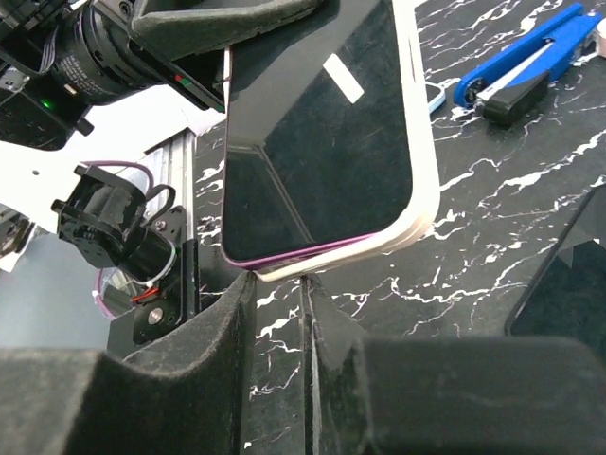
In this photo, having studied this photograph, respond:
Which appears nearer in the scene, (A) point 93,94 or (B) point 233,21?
(B) point 233,21

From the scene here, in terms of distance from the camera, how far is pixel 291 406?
33.5cm

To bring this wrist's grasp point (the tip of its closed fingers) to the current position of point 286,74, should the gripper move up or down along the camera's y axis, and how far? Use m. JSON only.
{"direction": "up", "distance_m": 0.071}

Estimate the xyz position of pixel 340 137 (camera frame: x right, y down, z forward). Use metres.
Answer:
(0.010, -0.025, 0.115)

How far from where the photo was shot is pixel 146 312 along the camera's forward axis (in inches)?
18.88

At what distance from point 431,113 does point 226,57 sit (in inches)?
13.84

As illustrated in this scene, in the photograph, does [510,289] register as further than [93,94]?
Yes

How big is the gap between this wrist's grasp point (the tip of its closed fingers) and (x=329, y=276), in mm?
251

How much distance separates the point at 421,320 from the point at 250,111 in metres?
0.245

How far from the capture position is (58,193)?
1.328ft

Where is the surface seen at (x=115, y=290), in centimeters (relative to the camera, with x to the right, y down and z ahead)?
(-25.0, 8.4, 54.2)

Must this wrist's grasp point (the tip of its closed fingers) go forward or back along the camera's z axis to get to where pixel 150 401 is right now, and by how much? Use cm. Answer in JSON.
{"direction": "back", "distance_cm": 10.0}

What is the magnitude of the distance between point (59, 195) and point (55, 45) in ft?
0.661

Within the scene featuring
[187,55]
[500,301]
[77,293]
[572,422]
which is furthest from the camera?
[77,293]

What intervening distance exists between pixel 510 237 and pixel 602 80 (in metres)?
0.191

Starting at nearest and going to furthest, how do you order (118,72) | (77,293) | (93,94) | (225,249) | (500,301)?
(225,249), (118,72), (93,94), (500,301), (77,293)

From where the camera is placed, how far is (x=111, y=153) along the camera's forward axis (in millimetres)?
715

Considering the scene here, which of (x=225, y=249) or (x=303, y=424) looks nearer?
(x=225, y=249)

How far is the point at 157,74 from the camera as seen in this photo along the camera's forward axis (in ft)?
0.660

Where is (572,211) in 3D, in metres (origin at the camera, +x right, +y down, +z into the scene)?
(0.214, -0.012, 0.325)

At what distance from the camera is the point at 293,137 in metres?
0.126

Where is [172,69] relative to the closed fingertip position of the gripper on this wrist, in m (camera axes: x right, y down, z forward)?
(-0.050, -0.090, 0.036)

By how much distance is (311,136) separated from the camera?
0.399 ft

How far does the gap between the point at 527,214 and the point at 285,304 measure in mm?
228

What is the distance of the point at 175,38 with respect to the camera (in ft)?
0.543

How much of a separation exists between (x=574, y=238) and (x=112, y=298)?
0.515 metres

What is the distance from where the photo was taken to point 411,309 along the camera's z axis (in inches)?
13.30
